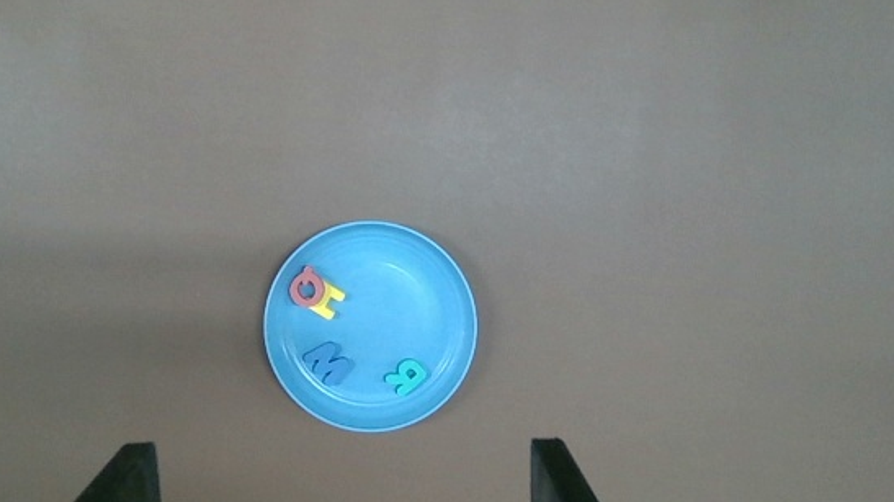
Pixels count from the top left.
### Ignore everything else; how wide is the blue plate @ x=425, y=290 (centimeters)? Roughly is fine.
~20cm

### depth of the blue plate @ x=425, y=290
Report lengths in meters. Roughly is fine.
~0.60m

